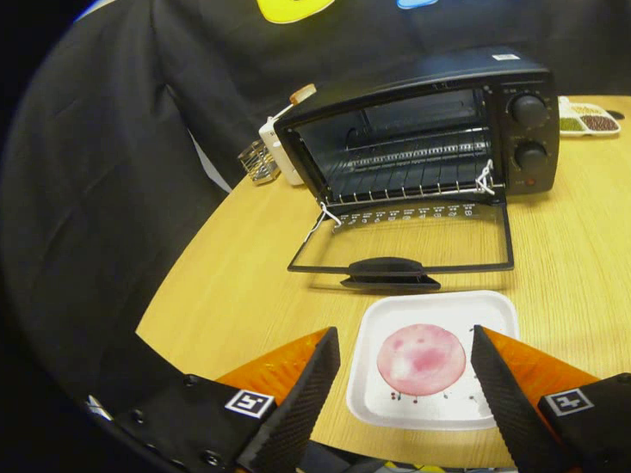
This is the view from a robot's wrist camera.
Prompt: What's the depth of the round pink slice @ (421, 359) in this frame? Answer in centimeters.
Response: 20.5 centimeters

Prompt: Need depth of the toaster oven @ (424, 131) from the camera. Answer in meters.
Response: 0.432 meters

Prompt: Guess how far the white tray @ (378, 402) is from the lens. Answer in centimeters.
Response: 21.0 centimeters

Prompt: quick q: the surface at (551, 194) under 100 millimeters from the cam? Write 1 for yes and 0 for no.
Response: 0

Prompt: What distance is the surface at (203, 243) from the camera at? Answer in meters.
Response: 0.658 meters

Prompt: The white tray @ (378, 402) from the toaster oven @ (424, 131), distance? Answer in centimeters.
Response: 46.6 centimeters

